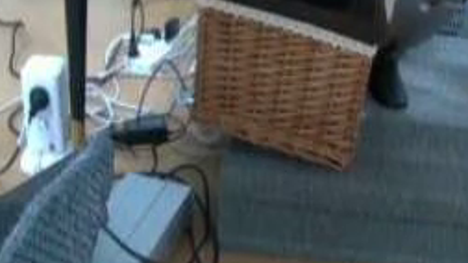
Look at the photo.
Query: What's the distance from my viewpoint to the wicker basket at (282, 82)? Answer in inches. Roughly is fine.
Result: approximately 40 in
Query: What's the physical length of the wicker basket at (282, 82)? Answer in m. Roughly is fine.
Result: approximately 0.28 m
